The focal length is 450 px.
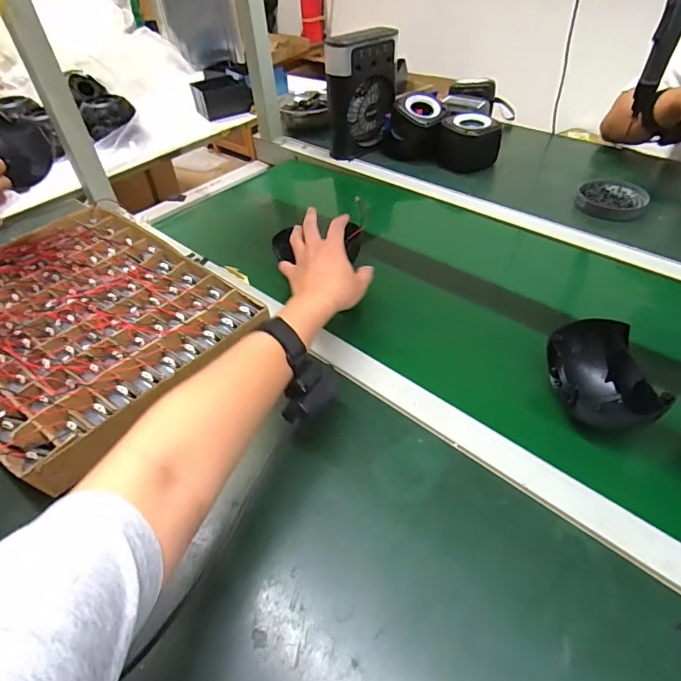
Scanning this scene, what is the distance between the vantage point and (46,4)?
1.360 metres

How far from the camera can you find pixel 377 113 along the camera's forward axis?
40.33 inches

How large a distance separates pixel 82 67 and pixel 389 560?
1.320m

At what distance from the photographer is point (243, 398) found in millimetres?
385

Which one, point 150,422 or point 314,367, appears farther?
point 314,367

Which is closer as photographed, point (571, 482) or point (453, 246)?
point (571, 482)

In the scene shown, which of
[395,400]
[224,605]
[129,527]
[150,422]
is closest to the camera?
[129,527]

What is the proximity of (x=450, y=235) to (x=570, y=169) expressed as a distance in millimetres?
300

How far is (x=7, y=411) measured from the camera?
47.8 centimetres

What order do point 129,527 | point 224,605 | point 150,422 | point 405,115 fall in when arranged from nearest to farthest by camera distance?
point 129,527, point 150,422, point 224,605, point 405,115

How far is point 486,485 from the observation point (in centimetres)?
44.7

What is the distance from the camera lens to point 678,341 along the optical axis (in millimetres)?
950

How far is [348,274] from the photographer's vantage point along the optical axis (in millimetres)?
536

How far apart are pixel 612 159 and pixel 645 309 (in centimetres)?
36.6

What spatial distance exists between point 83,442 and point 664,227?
0.997m

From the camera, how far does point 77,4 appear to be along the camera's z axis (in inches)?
55.36

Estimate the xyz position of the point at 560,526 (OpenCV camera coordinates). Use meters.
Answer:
(0.202, 0.172, 0.418)

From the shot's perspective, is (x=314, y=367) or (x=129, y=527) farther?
(x=314, y=367)

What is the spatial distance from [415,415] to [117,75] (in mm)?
1535

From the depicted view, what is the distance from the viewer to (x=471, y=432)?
1.615ft

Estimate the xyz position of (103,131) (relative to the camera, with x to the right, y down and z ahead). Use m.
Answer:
(-0.567, -0.499, 1.086)

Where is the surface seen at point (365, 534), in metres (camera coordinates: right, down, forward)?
(0.023, 0.179, 0.419)

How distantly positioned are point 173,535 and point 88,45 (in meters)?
1.712
